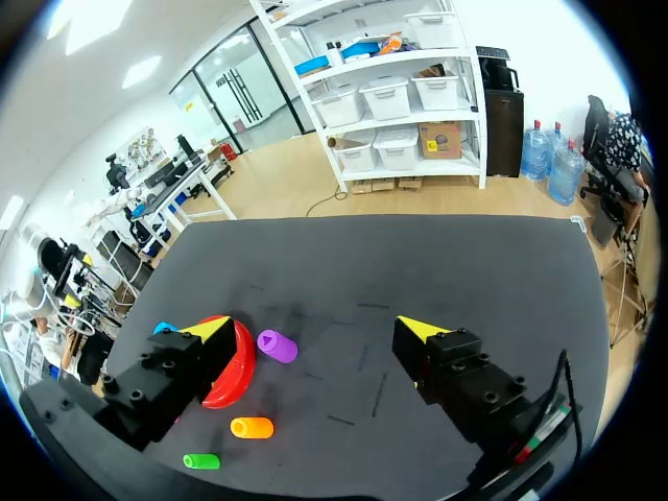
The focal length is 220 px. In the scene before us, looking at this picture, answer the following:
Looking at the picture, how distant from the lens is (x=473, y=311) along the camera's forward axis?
0.733 feet

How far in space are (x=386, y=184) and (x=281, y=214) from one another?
3.130ft

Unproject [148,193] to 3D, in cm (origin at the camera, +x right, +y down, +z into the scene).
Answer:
(-184.1, -53.8, 177.6)

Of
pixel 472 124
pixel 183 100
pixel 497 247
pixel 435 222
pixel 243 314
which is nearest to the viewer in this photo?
pixel 497 247

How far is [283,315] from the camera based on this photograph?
1.099 feet

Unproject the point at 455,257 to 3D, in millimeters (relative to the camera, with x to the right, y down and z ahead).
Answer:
(198, 20, 284)

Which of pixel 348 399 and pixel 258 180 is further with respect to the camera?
pixel 258 180

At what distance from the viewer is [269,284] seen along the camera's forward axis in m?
0.391

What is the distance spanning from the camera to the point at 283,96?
3.024 m

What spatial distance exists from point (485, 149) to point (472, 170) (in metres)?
0.189

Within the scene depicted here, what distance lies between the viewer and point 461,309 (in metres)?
0.233

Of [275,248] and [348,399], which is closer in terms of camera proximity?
[348,399]

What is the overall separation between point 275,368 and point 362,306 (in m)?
0.156

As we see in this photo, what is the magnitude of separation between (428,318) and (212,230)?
62.7 centimetres

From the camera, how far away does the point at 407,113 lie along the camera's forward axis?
1.060 metres

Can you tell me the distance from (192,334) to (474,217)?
15.81 inches

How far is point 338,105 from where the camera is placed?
3.868ft

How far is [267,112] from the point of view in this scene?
3.350 m

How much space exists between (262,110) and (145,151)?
8.756 feet

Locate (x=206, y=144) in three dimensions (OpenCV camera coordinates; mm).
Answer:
(-2552, -2203, 4047)

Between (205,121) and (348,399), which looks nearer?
(348,399)

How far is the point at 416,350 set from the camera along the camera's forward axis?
0.252ft

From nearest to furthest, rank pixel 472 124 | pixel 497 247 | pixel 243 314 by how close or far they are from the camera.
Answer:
1. pixel 497 247
2. pixel 243 314
3. pixel 472 124
